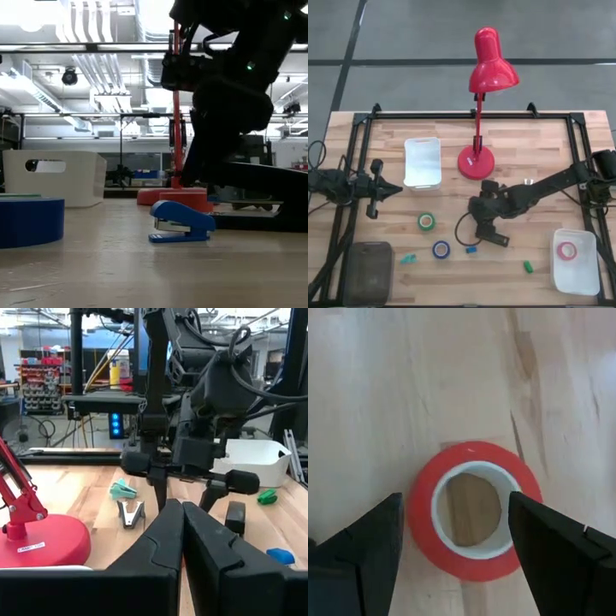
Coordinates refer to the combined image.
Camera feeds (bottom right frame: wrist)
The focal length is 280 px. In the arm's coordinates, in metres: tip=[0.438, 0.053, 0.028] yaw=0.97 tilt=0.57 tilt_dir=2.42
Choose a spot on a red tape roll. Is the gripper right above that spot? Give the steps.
Red tape roll: at (473, 511)
Where the gripper would land: (450, 511)
Gap right in the picture ≈ 0.013 m
Gap up in the picture ≈ 0.000 m
Picture right, in the arm's axes = (cos(yaw), sin(yaw)) = (cos(0.97), sin(0.97)) = (0.565, 0.825)
Picture up, in the arm's axes = (-sin(yaw), cos(yaw)) = (-0.825, 0.565)
Move = gap right × picture right + gap up × picture up = 0.013 × (0.565, 0.825) + 0.000 × (-0.825, 0.565) = (0.007, 0.011) m
Goal = tip + move = (0.438, 0.053) + (0.007, 0.011) = (0.445, 0.064) m
Distance to move = √(0.007² + 0.011²) = 0.013 m
Lined up (within 0.02 m)? 0.013 < 0.02, so yes
